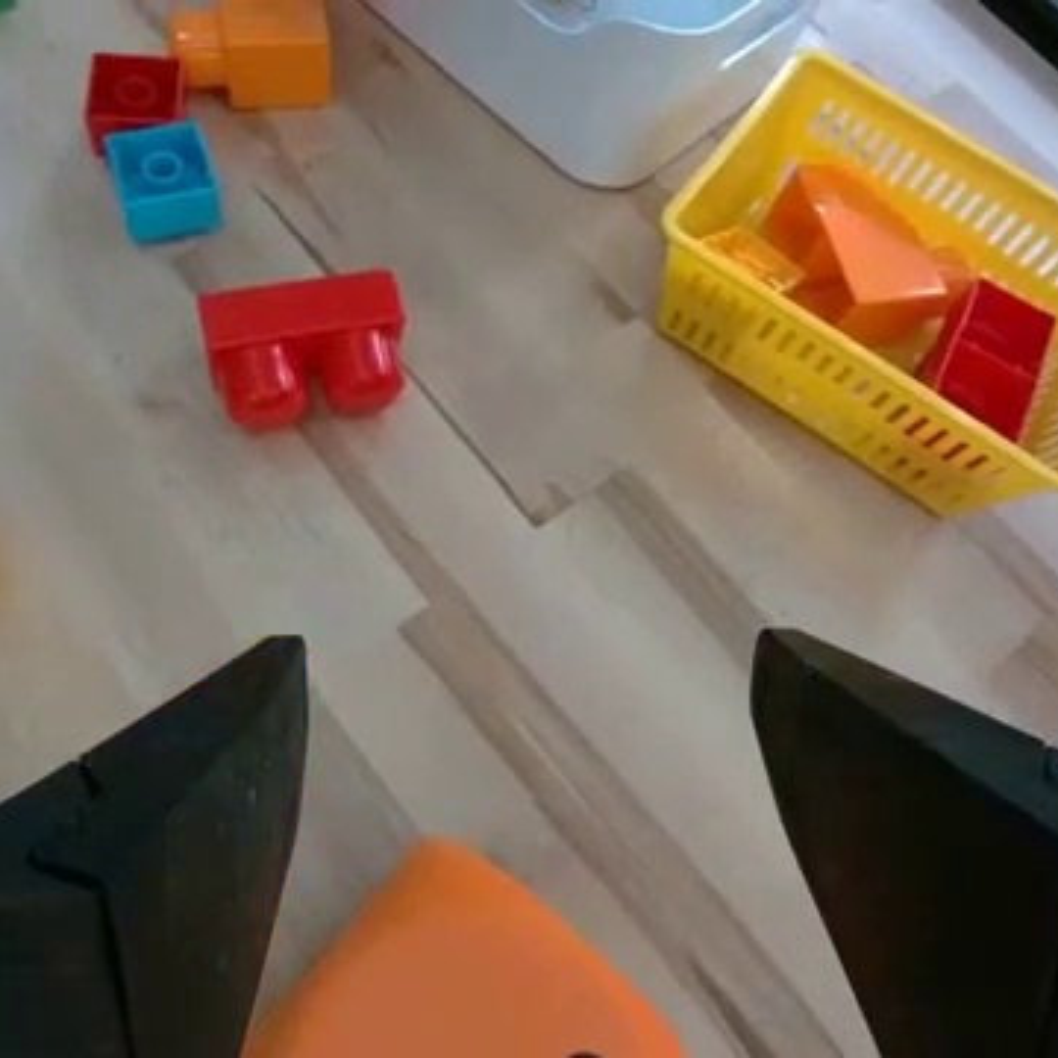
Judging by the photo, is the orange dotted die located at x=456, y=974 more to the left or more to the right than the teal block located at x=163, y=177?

right

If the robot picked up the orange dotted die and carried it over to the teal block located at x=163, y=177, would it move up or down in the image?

up

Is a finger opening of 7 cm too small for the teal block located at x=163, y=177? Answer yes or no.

no

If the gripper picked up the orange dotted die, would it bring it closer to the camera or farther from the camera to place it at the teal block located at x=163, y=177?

farther

